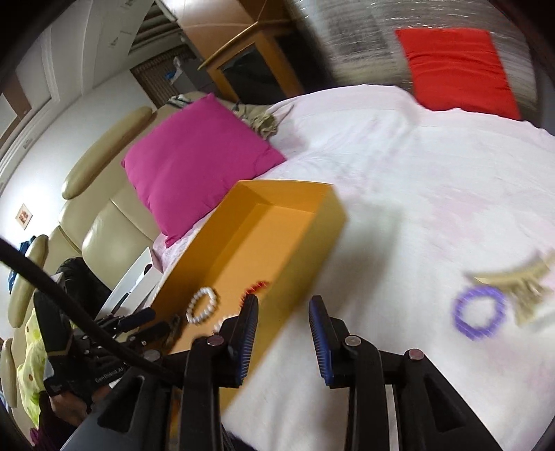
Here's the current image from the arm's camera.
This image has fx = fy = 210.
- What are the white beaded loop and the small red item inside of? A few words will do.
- The orange box
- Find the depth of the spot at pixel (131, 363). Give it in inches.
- Roughly 2.0in
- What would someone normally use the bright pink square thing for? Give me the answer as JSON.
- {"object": "pink cushion", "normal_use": "resting or leaning on for comfort"}
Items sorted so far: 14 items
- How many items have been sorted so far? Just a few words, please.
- 14 items
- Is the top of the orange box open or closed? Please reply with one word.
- Open
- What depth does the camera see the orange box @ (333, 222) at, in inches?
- Roughly 9.4in
